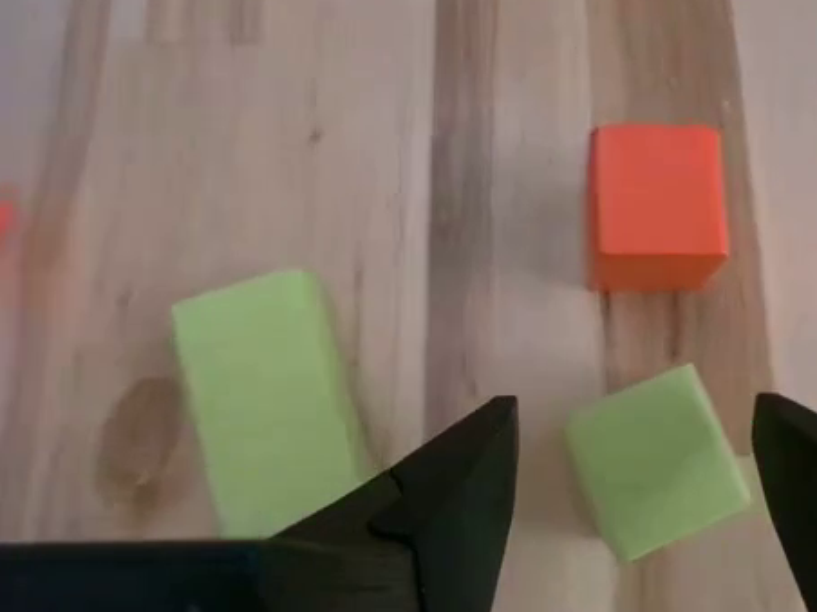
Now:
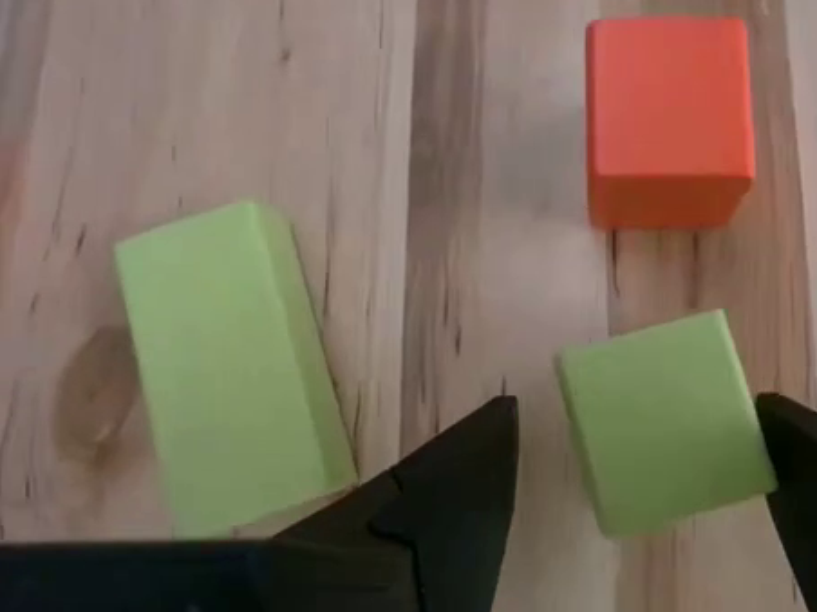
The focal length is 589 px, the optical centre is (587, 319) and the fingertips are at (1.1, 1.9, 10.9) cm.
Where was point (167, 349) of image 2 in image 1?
[221, 398]
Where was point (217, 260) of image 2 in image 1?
[268, 320]
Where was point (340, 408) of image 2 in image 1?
[369, 451]
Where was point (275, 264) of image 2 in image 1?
[318, 322]
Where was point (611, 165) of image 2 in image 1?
[613, 245]
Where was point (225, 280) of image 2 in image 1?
[274, 337]
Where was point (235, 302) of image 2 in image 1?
[284, 356]
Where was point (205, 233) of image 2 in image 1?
[256, 296]
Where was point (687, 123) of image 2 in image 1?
[674, 211]
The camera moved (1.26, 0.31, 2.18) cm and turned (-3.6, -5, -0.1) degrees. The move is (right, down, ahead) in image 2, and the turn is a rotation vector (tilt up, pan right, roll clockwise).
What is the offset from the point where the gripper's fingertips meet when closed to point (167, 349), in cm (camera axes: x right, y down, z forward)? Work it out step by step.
Same point in image 1: (221, 398)
Lens distortion: small
Corrected for the turn = (221, 398) rotated by (3.6, 5, 0.1) degrees = (291, 357)
Disparity in x = 291 - 167 = 124 px
Pixels from centre = 291 - 587 = -296 px
Depth = (focal length × move right - pixels from centre × move ahead) / disparity = (589 × 1.26 - (-296) × 2.18) / 124 = (742.14 - (-645.28)) / 124 = 1387.42 / 124 = 11.2 cm
Right of the camera = (x - centre x) × depth / focal length = (167 - 587) × 11.2 / 589 = -8.0 cm
Down from the camera = (y - centre y) × depth / focal length = (349 - 319) × 11.2 / 589 = 0.6 cm
From the fingertips = (right, down, depth) - fingertips = (-8.0, 0.6, 11.2) - (1.1, 1.9, 10.9) = (-9.1, -1.3, 0.3) cm
Would closing now pinch that exact spot? no
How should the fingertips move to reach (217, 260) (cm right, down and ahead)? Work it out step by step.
Same point in image 1: (268, 320)
Lens distortion: small
Corrected for the turn = (268, 320) rotated by (3.6, 5, 0.1) degrees = (331, 283)
Disparity in x = 331 - 217 = 114 px
Pixels from centre = 331 - 587 = -256 px
Depth = (focal length × move right - pixels from centre × move ahead) / disparity = (589 × 1.26 - (-256) × 2.18) / 114 = (742.14 - (-558.08)) / 114 = 1300.22 / 114 = 11.4 cm
Right of the camera = (x - centre x) × depth / focal length = (217 - 587) × 11.4 / 589 = -7.2 cm
Down from the camera = (y - centre y) × depth / focal length = (260 - 319) × 11.4 / 589 = -1.1 cm
From the fingertips = (right, down, depth) - fingertips = (-7.2, -1.1, 11.4) - (1.1, 1.9, 10.9) = (-8.3, -3.0, 0.5) cm
Would closing now pinch that exact spot? no
